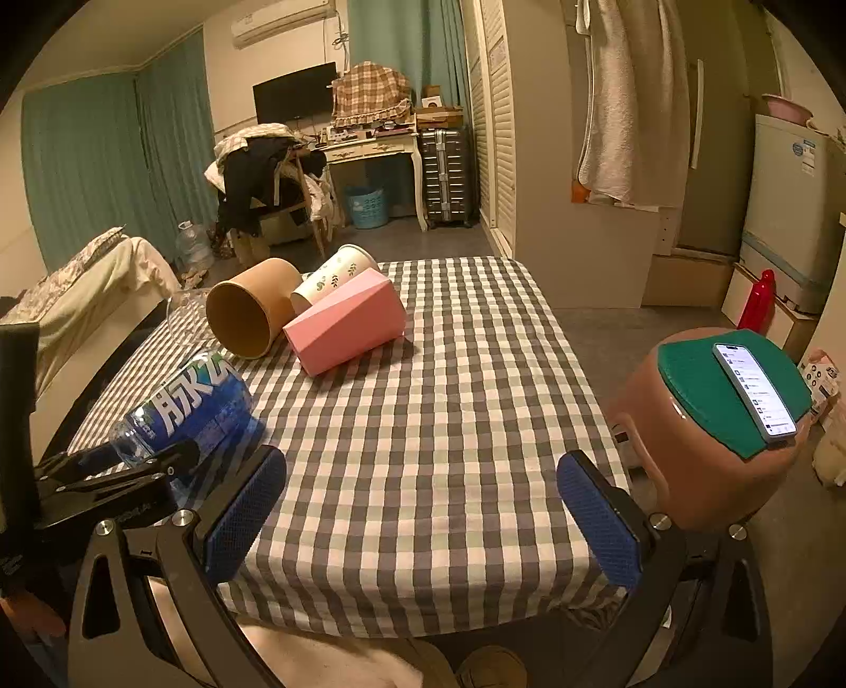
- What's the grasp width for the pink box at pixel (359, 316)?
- About 0.056 m.
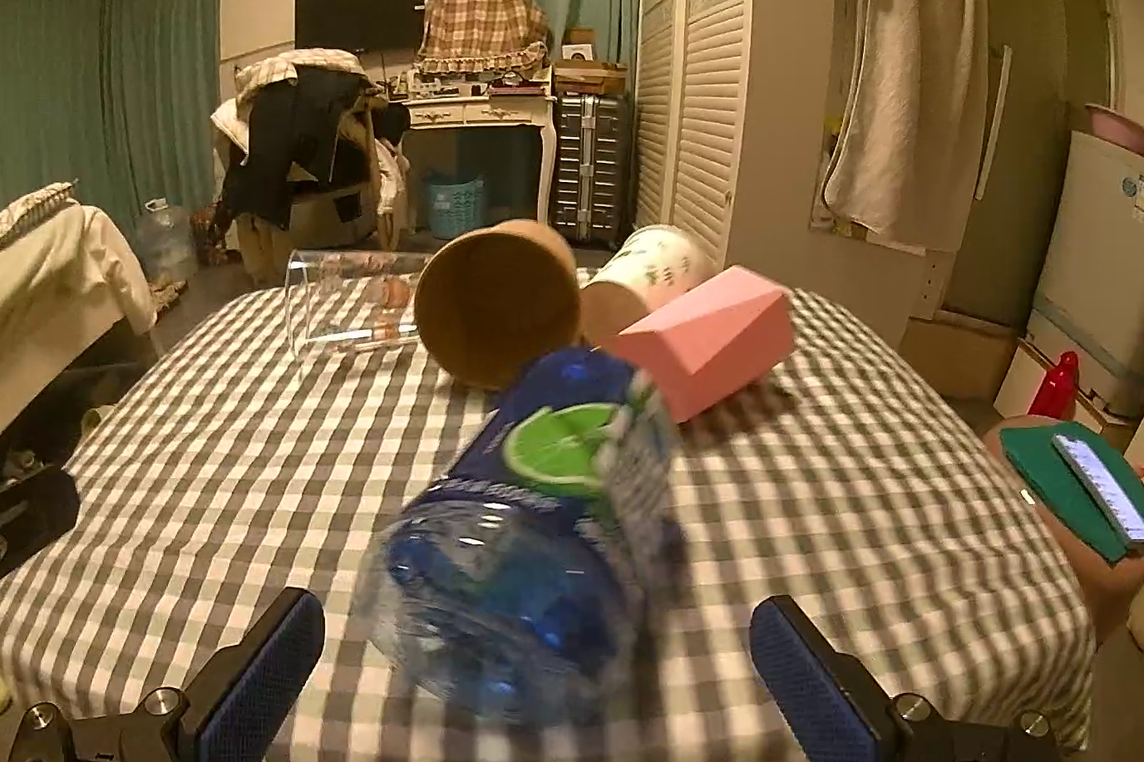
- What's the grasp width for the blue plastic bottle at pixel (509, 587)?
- About 0.063 m.
